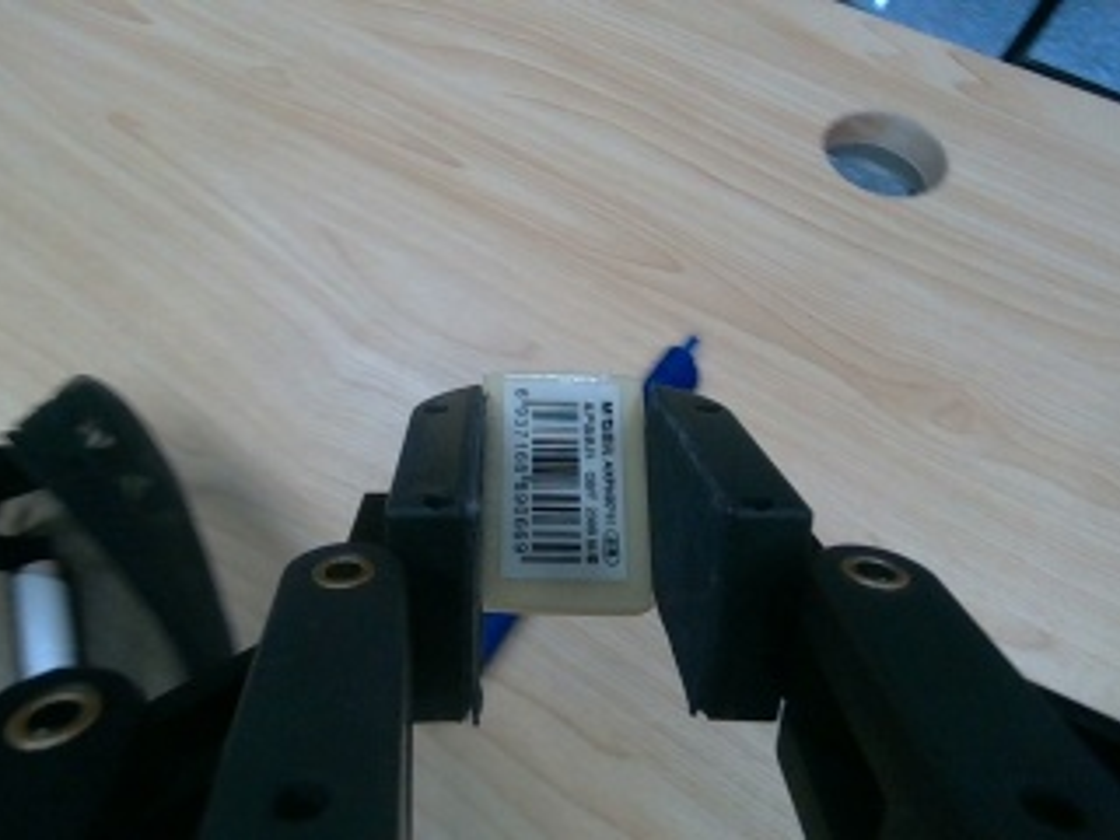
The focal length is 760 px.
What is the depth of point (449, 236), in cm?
29.0
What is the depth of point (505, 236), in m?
0.29
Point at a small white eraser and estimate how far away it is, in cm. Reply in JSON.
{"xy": [565, 516], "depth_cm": 10.3}
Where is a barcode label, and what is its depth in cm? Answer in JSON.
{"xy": [565, 421], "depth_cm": 11.0}
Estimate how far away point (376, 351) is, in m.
0.27
